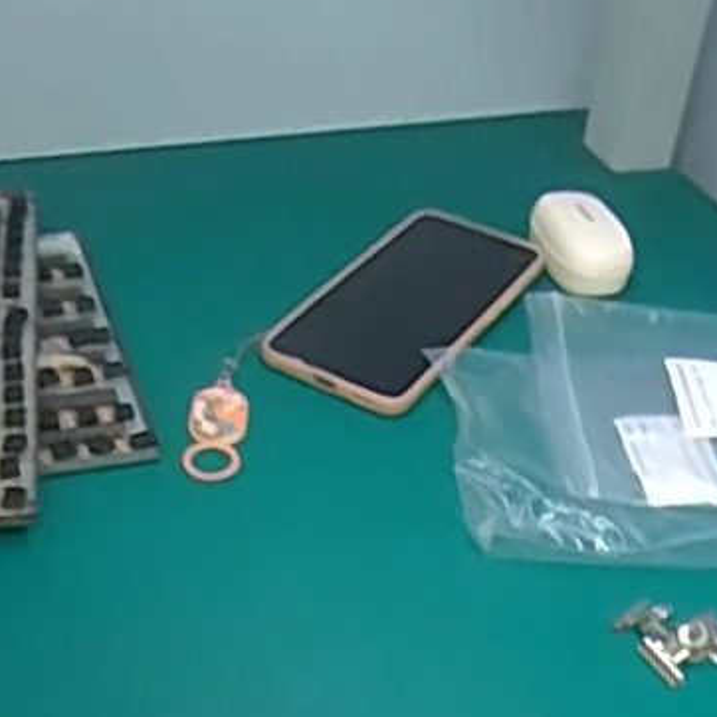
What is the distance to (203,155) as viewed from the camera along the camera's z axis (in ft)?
2.400

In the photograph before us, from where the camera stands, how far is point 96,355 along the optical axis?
57.3 cm

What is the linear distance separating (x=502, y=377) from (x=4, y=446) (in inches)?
8.84

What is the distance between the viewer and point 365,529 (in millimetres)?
514

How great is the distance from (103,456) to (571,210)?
282 mm

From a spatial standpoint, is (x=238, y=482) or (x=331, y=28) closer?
(x=238, y=482)

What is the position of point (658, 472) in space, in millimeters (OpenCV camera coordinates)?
(128, 49, 547)

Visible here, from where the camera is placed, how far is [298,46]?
2.966 ft

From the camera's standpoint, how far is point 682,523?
1.705 ft

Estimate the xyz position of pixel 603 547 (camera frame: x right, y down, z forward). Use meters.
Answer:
(0.096, 0.074, 0.499)

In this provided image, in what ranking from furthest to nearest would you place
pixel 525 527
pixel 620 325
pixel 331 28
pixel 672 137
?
pixel 331 28 → pixel 672 137 → pixel 620 325 → pixel 525 527

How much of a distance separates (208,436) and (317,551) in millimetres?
71

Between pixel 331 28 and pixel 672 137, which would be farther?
pixel 331 28

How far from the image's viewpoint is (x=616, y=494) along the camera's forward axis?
531 millimetres

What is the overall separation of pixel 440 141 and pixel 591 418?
0.910ft

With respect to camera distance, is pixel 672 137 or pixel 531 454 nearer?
pixel 531 454

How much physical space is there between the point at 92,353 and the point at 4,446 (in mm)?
83

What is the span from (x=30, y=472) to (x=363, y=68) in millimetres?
518

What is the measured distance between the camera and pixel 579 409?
57.4 centimetres

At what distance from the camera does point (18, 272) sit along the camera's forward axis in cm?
60.5

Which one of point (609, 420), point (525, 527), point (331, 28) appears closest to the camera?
point (525, 527)

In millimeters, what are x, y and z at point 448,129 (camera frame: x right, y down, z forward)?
(55, -138, 802)

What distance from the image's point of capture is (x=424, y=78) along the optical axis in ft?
3.160
